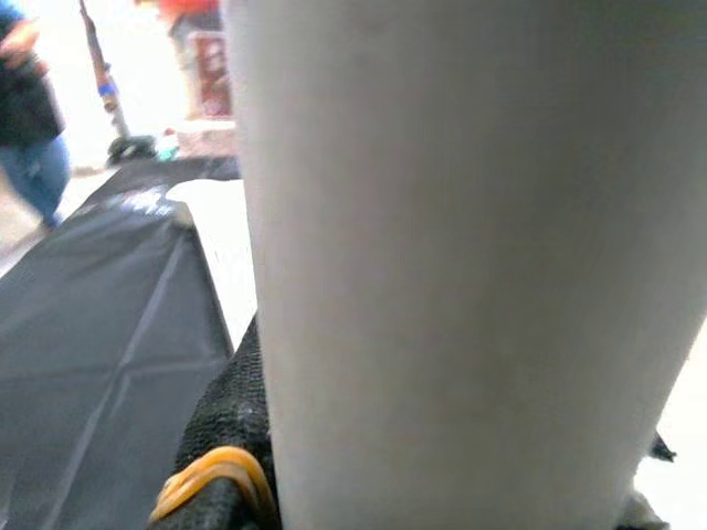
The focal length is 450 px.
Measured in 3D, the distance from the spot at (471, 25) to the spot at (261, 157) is 2.4 cm.
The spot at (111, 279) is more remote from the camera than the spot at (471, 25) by 35.5 cm.
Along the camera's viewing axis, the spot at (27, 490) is 21.4 cm out.
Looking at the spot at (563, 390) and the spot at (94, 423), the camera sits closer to the spot at (563, 390).
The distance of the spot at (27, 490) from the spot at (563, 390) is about 26.3 cm.
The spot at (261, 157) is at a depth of 4.7 cm.
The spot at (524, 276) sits 4.1 cm from the camera.
